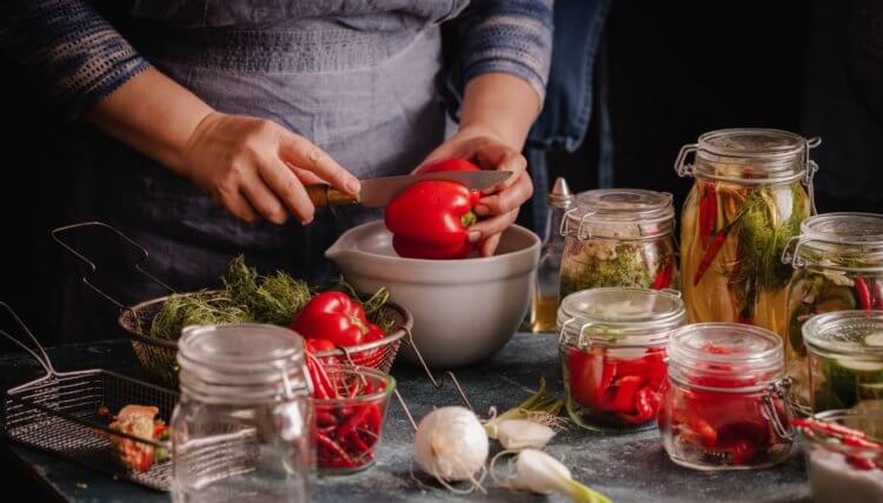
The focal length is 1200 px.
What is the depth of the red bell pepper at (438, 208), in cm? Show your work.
Edges: (437, 162), (437, 259)
Real span ≈ 12.7 cm
Span in pixels = 259 - 162 = 97 px
Distance from the camera = focal length · real span / span in pixels = 1200 · 12.7 / 97 = 157.1 cm
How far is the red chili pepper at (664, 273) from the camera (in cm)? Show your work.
Edges: (670, 260), (659, 289)
Real span ≈ 3.8 cm
Span in pixels = √((670 - 659)² + (289 - 260)²) = 31 px
Distance from the camera = focal length · real span / span in pixels = 1200 · 3.8 / 31 = 147.1 cm
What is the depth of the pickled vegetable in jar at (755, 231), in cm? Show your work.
Edges: (747, 128), (747, 324)
Real span ≈ 23.1 cm
Span in pixels = 324 - 128 = 196 px
Distance from the camera = focal length · real span / span in pixels = 1200 · 23.1 / 196 = 141.4 cm
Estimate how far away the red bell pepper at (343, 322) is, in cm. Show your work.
Edges: (292, 329), (380, 329)
Real span ≈ 10.3 cm
Span in pixels = 380 - 292 = 88 px
Distance from the camera = focal length · real span / span in pixels = 1200 · 10.3 / 88 = 140.5 cm
